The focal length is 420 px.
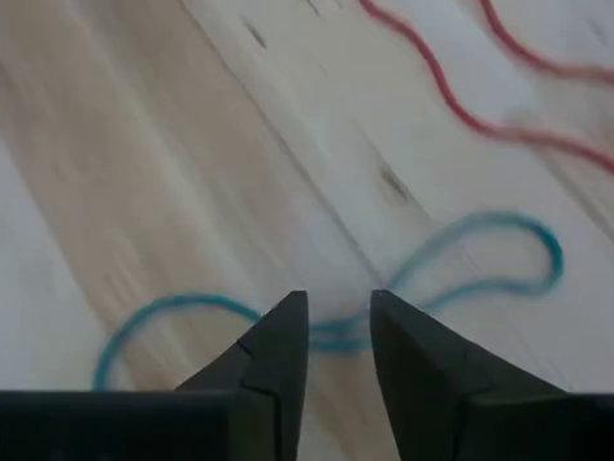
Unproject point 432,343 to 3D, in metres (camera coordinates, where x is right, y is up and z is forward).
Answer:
(0.023, -0.020, 0.076)

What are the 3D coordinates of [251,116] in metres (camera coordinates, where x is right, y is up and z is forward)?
(-0.020, 0.040, 0.149)

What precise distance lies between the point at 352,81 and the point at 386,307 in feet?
0.318

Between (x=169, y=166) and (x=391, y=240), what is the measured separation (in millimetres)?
78

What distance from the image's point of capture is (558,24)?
17.9 centimetres

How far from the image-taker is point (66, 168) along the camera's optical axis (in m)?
0.136

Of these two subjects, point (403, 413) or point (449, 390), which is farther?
point (403, 413)

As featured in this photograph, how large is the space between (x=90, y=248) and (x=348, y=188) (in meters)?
0.085

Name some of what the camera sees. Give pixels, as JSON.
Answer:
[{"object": "teal band", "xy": [454, 275]}]

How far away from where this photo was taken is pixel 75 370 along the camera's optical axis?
11.9 cm

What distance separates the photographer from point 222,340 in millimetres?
126

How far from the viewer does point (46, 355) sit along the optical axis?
119 mm

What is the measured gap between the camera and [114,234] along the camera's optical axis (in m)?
0.131

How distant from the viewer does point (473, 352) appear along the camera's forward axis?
7.2cm

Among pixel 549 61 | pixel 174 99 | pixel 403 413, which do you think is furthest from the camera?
pixel 549 61

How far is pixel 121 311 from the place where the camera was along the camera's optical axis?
0.410 feet

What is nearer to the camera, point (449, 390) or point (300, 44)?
point (449, 390)
